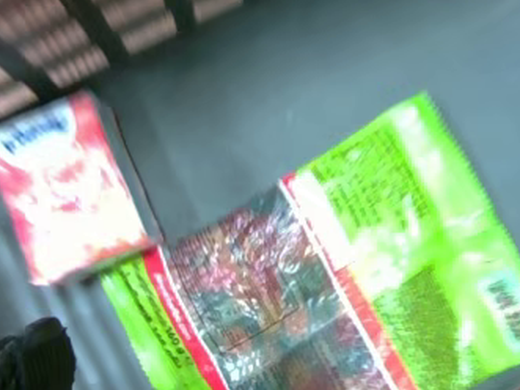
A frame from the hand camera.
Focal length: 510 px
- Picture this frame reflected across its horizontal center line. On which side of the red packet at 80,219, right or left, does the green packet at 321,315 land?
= right
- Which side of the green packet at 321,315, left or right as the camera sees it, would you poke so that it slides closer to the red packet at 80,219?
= right
